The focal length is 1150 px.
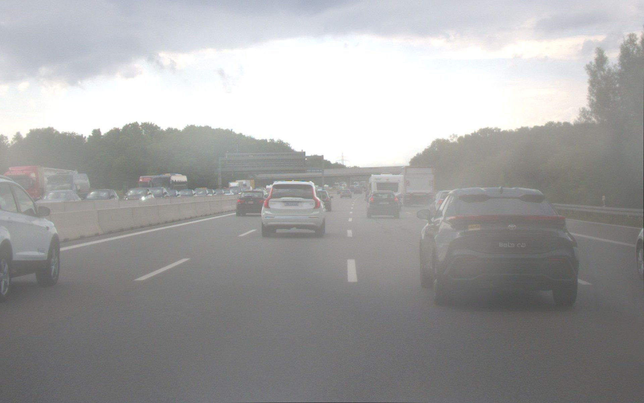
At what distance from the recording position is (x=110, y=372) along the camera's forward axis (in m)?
9.51

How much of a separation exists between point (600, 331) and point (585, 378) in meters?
3.44

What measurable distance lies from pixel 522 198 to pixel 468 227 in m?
0.69

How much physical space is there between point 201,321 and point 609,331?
4.59 m

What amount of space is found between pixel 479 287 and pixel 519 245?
0.66m

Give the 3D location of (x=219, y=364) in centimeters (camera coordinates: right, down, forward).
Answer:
(-88, 145, 1005)

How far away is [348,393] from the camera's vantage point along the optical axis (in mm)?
8656

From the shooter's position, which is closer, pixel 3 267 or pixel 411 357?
pixel 411 357

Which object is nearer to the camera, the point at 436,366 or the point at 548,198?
the point at 436,366

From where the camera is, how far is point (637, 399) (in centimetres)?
850

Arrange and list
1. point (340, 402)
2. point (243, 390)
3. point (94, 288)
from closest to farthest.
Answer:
point (340, 402)
point (243, 390)
point (94, 288)

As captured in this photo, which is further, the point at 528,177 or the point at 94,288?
the point at 94,288

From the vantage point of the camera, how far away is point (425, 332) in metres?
12.5

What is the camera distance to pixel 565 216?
514 inches

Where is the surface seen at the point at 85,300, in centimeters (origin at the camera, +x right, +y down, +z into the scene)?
(-321, 140, 1572)

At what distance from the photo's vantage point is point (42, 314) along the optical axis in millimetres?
14084

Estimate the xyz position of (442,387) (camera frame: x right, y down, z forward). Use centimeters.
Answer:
(97, 149, 913)

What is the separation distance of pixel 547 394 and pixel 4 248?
8.40 m

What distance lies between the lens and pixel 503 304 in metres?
13.1

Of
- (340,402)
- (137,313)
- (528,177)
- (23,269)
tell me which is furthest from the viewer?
(23,269)

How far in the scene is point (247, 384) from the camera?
899 cm

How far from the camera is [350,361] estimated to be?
1026 centimetres

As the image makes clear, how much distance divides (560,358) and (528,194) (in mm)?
3020
